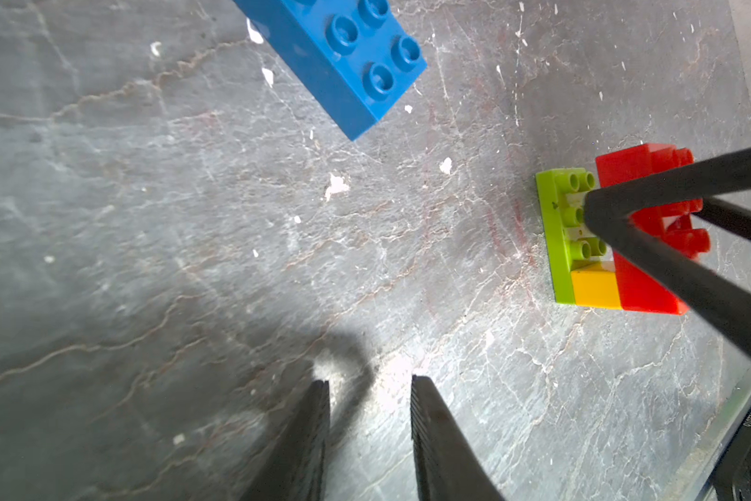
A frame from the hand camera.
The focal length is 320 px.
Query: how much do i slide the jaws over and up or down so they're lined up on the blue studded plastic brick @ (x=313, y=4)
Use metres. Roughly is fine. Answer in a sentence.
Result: Shift 0.02 meters left and 0.10 meters up.
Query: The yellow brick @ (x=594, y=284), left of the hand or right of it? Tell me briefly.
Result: Easy: right.
